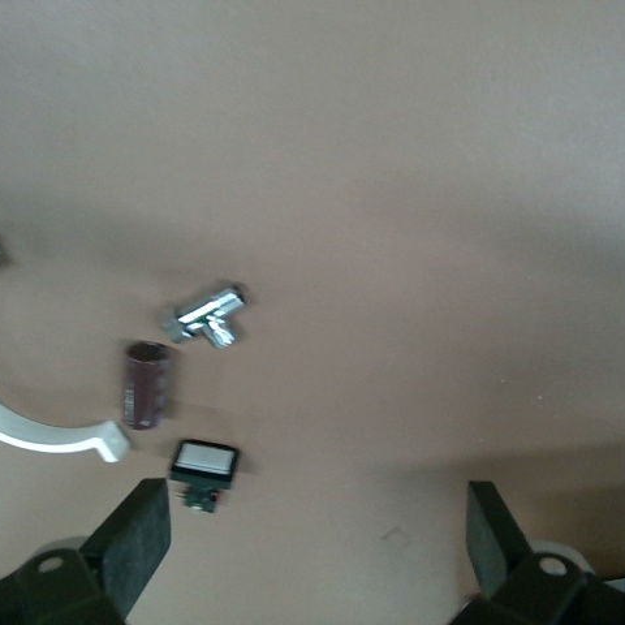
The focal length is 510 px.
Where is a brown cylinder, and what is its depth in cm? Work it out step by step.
Pixel: (149, 386)
Edges: (147, 341), (147, 429)
Apparent span = 429 - 341 = 88 px
Physical span ≈ 6.7 cm
Depth = focal length × physical span / apparent span = 510 × 6.7 / 88 = 38.8 cm
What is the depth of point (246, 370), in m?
0.390
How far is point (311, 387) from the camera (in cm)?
39.7
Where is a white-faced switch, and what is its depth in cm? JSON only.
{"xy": [205, 462], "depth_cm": 39.6}
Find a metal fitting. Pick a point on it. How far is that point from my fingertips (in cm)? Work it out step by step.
Where the fingertips would meet: at (317, 509), depth ≈ 16.4 cm
Metal fitting: at (207, 314), depth ≈ 35.2 cm
Forward = object depth - fingertip depth = 35.2 - 16.4 = 18.8 cm
Right of the fingertips ≈ -8.8 cm
Down from the fingertips ≈ -6.5 cm
Distance = √(forward² + right² + down²) = √(18.8² + (-8.8)² + (-6.5)²) = 21.8 cm
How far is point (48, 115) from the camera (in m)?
0.317
